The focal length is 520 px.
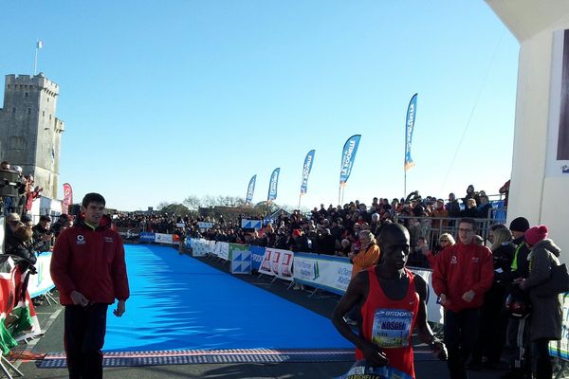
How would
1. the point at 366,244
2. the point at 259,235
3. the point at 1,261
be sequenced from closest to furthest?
the point at 1,261, the point at 366,244, the point at 259,235

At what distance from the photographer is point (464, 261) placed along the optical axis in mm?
5684

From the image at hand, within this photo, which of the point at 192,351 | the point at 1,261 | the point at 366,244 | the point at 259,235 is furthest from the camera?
the point at 259,235

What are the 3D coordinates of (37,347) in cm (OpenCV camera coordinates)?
(-341, 218, 723)

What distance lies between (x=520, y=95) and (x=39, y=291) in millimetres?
10044

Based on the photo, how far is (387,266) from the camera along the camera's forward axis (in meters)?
3.18

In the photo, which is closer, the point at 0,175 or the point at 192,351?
the point at 192,351

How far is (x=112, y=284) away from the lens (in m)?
4.98

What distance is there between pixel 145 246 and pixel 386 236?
133 ft

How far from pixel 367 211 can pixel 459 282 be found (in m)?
10.5

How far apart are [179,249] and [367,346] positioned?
3355 cm

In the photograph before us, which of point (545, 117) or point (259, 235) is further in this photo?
point (259, 235)

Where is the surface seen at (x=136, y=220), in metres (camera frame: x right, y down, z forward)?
(-16.26, 3.38, 57.44)

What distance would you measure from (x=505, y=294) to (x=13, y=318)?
236 inches

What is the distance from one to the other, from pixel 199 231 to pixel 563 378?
37278 millimetres

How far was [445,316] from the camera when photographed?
5719 millimetres

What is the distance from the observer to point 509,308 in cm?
591

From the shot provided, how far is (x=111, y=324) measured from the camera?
9078mm

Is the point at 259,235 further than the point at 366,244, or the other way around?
the point at 259,235

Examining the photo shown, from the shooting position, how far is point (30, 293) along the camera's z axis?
988 centimetres

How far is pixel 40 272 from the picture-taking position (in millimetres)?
10711

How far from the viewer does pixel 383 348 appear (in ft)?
10.2

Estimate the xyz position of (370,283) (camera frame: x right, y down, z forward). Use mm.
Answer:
(515, 567, 3148)
